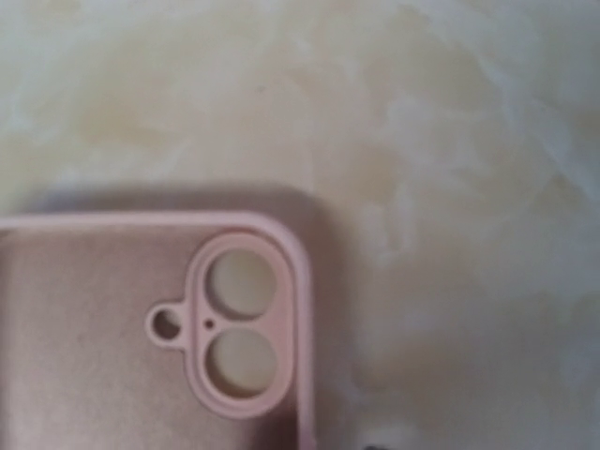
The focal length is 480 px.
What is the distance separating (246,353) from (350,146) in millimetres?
53

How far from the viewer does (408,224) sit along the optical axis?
0.11 meters

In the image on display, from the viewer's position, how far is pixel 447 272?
107mm

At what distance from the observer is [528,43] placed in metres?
0.11

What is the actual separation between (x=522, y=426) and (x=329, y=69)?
98mm

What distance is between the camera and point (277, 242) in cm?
10.7

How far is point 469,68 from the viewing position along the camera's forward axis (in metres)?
0.11

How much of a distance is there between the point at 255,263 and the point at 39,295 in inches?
2.13

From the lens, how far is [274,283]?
0.353 feet

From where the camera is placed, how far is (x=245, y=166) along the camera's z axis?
0.361 feet

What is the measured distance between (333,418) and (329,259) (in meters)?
0.04

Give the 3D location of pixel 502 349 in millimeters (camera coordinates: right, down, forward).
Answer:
(49, 29, 105)

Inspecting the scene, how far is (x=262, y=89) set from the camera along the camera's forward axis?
0.367 ft

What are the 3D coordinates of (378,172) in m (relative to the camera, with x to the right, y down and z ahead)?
(0.019, -0.012, 0.109)

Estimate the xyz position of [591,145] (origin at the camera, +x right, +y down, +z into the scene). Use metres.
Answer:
(0.075, -0.020, 0.109)

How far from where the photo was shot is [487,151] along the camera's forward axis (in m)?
0.11

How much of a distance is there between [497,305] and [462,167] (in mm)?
33

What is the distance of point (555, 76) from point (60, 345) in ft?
0.46
